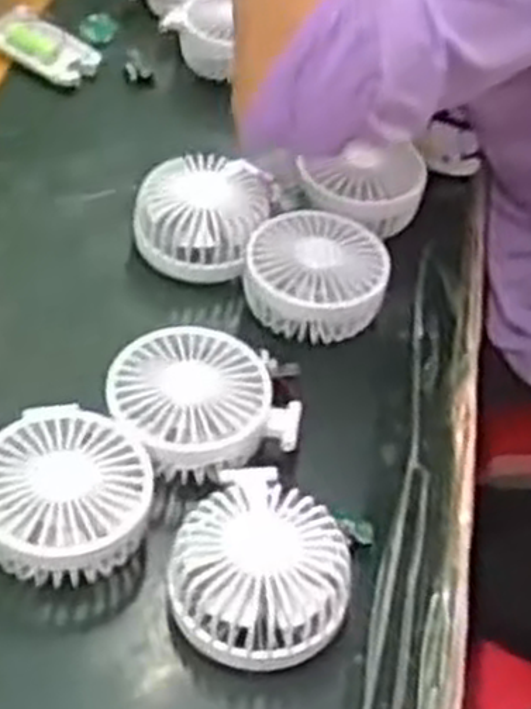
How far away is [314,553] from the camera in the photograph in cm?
53.9

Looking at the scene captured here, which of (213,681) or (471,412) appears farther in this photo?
(471,412)

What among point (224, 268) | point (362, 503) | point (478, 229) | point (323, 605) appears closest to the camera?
point (323, 605)

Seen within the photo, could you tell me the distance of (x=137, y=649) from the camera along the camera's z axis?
544mm

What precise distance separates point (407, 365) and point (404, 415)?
0.041 m

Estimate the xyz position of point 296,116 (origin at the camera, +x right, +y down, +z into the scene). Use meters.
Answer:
(0.017, -0.133, 0.617)

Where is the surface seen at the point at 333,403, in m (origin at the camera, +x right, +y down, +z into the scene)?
(0.041, 0.030, 0.668)

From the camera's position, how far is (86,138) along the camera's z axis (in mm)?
808

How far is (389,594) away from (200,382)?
0.150 m

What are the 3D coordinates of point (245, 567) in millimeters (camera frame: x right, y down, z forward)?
(-9, 100, 520)

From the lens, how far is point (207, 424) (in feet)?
1.920

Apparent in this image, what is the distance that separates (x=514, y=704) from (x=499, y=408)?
0.358 meters

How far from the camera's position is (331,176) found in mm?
749

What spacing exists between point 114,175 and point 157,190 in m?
0.071

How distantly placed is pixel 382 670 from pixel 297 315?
0.225 m

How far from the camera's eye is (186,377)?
0.605m

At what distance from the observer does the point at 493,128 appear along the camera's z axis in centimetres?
81.1

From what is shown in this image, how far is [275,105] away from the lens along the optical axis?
0.616m

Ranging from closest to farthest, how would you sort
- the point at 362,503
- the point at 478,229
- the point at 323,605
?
1. the point at 323,605
2. the point at 362,503
3. the point at 478,229

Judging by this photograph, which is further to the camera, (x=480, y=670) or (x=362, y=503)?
(x=480, y=670)

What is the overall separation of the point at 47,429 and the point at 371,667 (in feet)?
0.669

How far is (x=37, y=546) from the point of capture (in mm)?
527

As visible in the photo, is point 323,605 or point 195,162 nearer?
point 323,605
